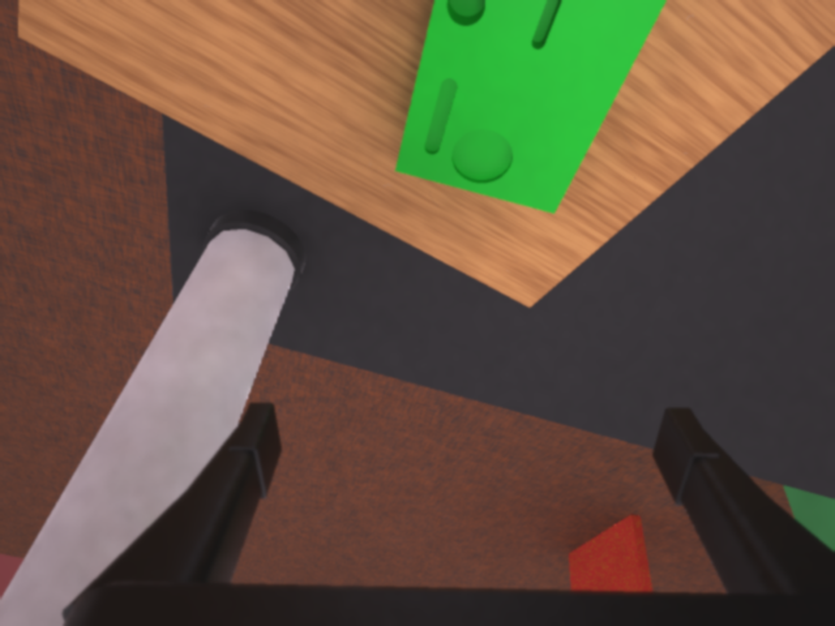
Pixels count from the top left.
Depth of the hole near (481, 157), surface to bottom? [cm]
0.4
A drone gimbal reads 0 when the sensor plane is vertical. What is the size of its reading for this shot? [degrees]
43
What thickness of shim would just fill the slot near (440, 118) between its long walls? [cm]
1.0
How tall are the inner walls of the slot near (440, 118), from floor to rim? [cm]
0.4
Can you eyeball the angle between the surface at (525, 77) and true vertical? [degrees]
90
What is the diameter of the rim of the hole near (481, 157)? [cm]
4.1
